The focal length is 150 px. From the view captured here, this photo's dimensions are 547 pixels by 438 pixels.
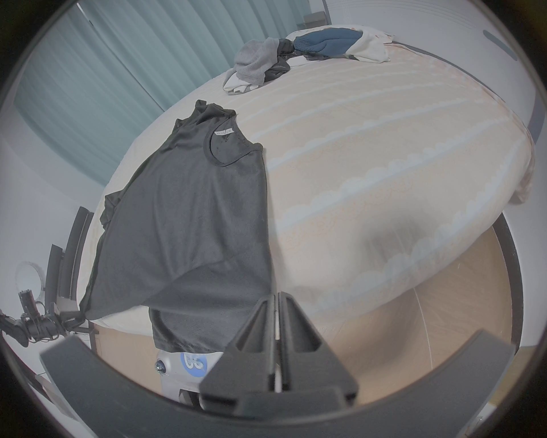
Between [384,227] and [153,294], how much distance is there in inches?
9.60

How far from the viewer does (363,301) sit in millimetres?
97

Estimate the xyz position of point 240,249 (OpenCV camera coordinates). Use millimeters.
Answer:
(-28, 27, 128)

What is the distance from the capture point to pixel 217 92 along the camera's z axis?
44.2 centimetres

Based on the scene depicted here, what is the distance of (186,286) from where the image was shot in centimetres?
11.6

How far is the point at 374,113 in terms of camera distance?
0.15 metres

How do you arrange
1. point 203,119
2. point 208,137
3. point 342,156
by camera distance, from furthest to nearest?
point 203,119 > point 208,137 > point 342,156

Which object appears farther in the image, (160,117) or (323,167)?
(160,117)

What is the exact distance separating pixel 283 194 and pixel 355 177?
0.240ft

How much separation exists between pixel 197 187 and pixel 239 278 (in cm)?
15.1

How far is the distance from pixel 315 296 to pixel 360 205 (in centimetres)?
8.3

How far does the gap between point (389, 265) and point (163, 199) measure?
1.038 feet

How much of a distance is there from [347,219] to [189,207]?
18.7 centimetres

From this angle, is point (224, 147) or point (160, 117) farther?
point (160, 117)

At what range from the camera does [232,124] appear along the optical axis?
0.800ft

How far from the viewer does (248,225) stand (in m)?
0.14

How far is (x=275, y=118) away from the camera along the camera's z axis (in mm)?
213

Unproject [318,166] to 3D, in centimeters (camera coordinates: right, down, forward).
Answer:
(4.8, -5.5, 14.5)

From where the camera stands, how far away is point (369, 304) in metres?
0.10

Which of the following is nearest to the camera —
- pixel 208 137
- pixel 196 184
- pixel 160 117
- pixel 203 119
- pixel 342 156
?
pixel 342 156

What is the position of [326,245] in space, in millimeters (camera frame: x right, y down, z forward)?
(43, 21, 112)

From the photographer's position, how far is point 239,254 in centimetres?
12.0

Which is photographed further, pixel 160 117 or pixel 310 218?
pixel 160 117
